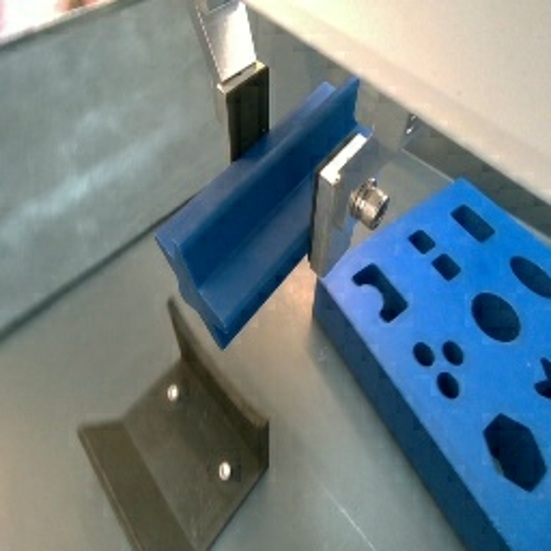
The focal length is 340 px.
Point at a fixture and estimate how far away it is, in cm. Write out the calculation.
Pixel: (184, 442)
Opposite edges: (131, 410), (249, 492)
Size in the image = √((249 - 131)² + (492 - 410)²) = 144 px
Real size ≈ 12.4 cm
Depth = focal length · real size / size in the image = 340 · 12.4 / 144 = 29.3 cm
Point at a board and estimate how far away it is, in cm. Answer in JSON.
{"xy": [463, 345], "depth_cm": 29.6}
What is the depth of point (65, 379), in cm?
33.4
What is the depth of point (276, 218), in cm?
12.8
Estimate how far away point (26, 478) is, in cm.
28.8
